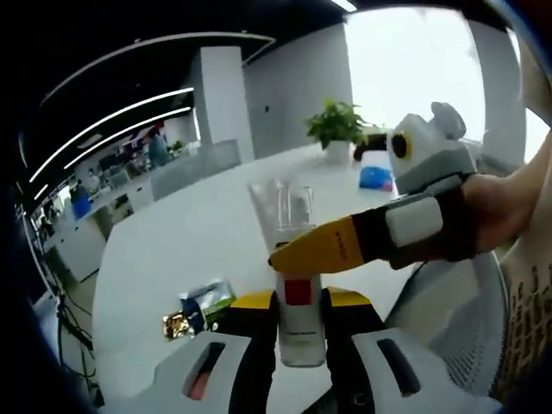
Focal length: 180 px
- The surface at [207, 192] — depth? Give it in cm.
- About 83.4 centimeters
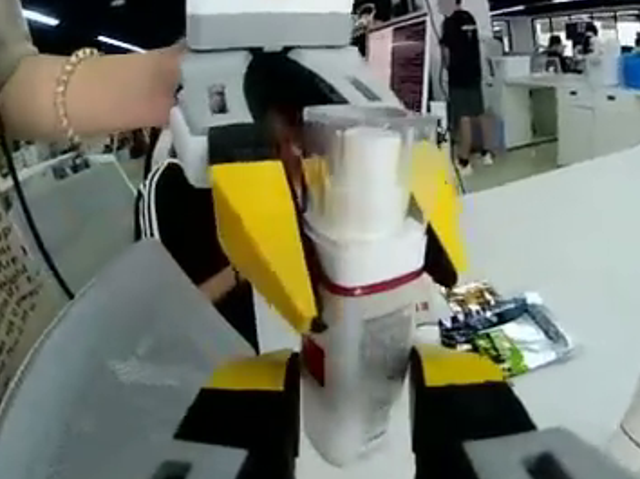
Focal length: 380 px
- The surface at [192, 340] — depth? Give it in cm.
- About 33.9 centimeters
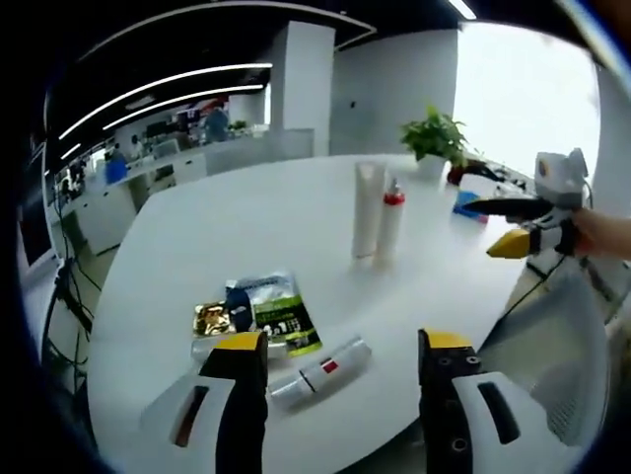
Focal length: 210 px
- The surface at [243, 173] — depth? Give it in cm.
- About 89.1 centimeters
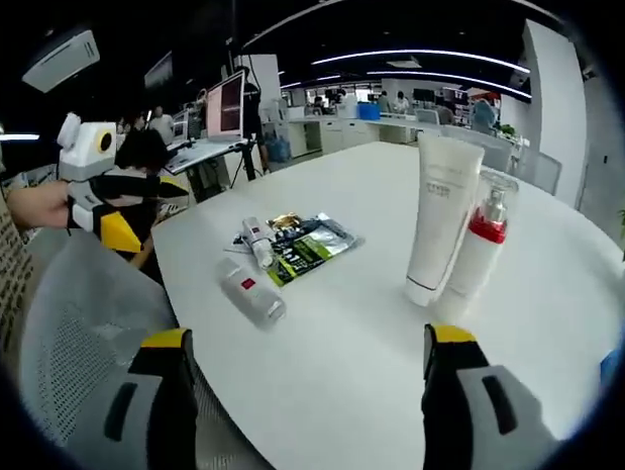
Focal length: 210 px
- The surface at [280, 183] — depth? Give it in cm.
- About 60.7 centimeters
